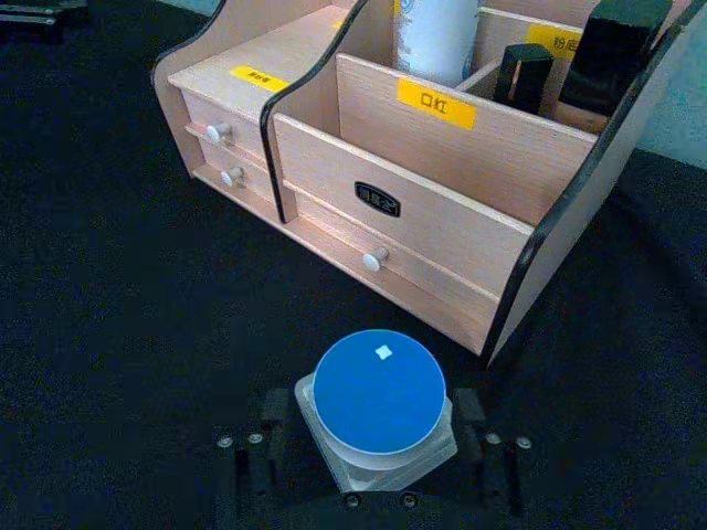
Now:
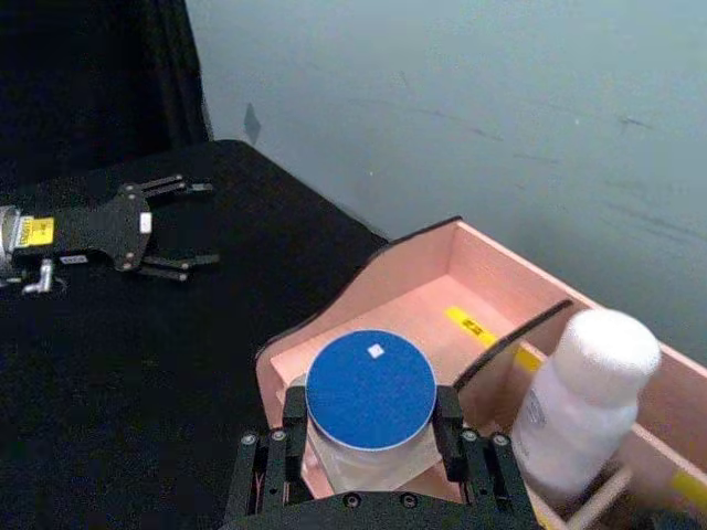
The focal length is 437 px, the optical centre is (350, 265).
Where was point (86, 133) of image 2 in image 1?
out of view
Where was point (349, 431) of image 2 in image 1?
moved
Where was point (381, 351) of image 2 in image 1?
moved
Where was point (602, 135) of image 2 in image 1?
out of view
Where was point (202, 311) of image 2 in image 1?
[96, 119]
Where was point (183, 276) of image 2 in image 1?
[51, 20]
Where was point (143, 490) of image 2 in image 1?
[76, 244]
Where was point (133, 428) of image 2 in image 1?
[50, 209]
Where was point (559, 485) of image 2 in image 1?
[441, 68]
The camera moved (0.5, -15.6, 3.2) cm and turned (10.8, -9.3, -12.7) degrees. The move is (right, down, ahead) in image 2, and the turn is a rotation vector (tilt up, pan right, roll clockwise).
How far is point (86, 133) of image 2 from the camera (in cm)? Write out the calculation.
In image 1: out of view, so can't triangulate
Depth by eye ≈ 82.2 cm
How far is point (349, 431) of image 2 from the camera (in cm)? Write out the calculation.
In image 1: it moved, so can't triangulate
Depth by eye ≈ 14.6 cm
